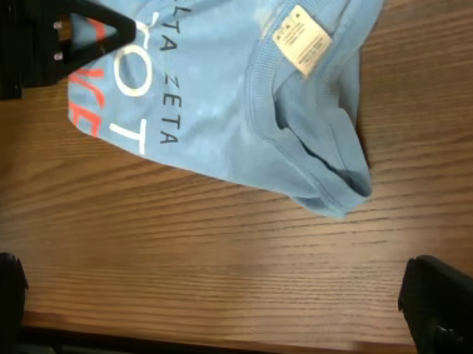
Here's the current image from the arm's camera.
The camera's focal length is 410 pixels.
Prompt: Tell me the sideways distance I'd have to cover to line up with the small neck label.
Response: 0.057 m right

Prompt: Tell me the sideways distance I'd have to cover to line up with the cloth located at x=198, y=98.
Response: 0.012 m left

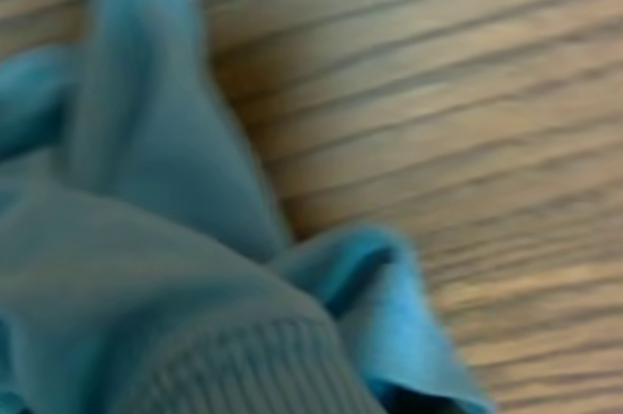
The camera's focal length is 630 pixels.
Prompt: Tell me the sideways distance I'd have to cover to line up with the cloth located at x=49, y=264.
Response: 0.029 m left

